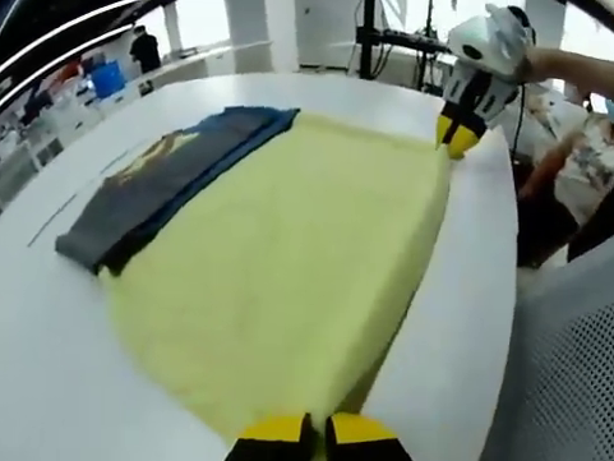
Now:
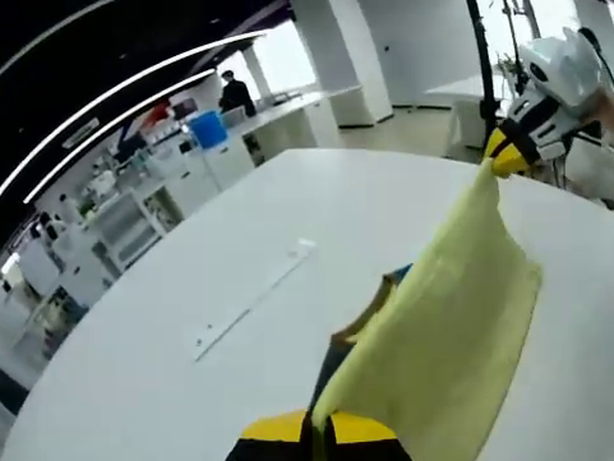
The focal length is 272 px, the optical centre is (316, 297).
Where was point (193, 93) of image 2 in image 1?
[106, 49]
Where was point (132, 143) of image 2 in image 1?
[38, 103]
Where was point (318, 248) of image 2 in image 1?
[150, 136]
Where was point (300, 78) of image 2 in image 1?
[214, 36]
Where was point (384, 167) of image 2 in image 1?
[242, 81]
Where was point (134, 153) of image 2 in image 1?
[39, 114]
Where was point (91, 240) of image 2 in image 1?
out of view
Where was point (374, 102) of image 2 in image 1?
[281, 58]
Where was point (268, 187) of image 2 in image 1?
[135, 110]
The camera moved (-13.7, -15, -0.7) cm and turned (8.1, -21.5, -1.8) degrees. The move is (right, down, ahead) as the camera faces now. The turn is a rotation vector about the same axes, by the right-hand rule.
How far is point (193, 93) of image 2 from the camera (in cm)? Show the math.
Same point in image 1: (106, 49)
Lens distortion: too large to triangulate
Depth ≈ 469.7 cm
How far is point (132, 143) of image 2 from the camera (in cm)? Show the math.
Same point in image 1: (38, 103)
Lens distortion: too large to triangulate
Depth ≈ 416.9 cm
